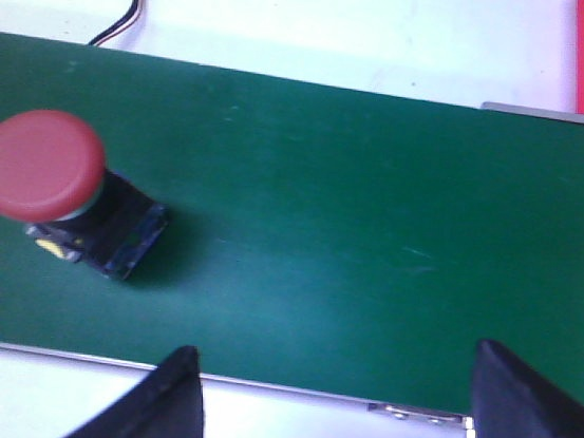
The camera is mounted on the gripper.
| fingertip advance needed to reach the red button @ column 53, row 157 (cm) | 6.5 |
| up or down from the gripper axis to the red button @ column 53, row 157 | up |
